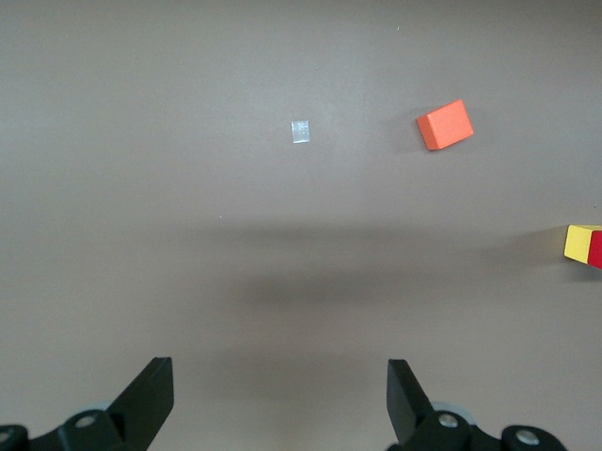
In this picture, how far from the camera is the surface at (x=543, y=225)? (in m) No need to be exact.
Approximately 0.55 metres.
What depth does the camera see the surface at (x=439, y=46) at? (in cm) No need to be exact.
Approximately 50 centimetres.
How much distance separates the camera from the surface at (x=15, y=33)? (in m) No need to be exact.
Approximately 0.50 metres.
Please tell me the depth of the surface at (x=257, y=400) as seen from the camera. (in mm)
Approximately 608 millimetres.
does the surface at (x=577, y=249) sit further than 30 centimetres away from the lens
Yes.
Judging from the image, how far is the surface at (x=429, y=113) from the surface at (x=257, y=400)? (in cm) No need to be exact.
Approximately 52 centimetres.
